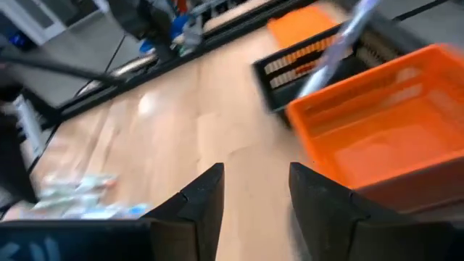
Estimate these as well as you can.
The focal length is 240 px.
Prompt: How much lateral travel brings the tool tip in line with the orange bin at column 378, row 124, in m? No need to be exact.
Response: 0.15 metres to the right

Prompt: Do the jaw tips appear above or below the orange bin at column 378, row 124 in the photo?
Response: below

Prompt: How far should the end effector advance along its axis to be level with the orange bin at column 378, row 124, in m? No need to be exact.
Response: 0.14 metres

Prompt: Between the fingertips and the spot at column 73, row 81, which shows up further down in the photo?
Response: the fingertips

